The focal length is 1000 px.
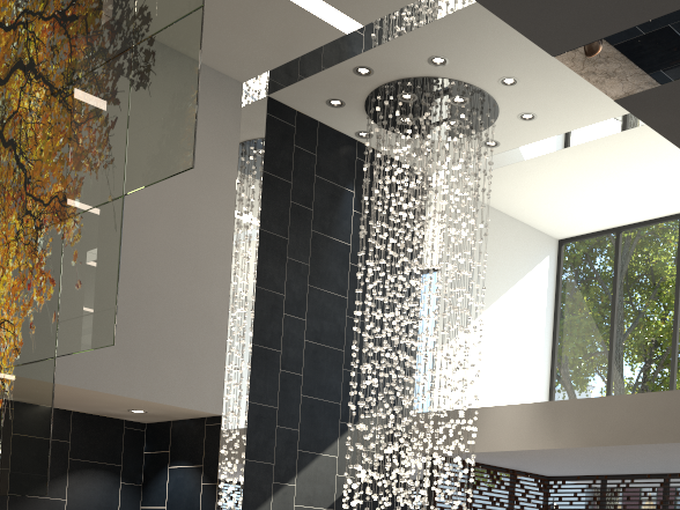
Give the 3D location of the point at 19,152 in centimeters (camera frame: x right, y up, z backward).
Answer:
(-141, 42, -481)

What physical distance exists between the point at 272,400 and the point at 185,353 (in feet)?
3.50

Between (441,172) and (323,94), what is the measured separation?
82.1 inches

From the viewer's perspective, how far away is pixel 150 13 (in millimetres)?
4171

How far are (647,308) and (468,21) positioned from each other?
5.00m

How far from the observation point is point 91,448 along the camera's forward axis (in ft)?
32.4

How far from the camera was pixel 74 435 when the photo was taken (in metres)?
9.77

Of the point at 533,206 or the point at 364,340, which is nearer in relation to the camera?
the point at 364,340

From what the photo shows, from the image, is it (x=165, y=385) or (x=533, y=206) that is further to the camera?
(x=533, y=206)

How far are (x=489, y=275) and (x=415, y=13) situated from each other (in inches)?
171

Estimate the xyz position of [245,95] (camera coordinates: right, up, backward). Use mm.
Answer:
(-878, 1421, -10366)

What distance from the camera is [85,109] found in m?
4.42

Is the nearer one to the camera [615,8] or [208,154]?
[615,8]

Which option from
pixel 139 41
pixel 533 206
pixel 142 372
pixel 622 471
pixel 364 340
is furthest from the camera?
pixel 533 206

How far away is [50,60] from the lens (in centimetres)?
474

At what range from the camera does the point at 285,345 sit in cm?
1013

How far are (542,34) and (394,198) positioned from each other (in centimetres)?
886

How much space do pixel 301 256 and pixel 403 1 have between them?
8.85 ft

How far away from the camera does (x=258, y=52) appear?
32.2 ft

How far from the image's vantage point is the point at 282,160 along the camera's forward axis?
10.6 meters

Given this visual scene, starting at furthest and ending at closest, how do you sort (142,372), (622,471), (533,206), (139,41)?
1. (533,206)
2. (622,471)
3. (142,372)
4. (139,41)

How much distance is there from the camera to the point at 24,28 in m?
4.99

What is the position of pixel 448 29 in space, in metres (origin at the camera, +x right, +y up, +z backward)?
(0.91, 1.78, -9.16)
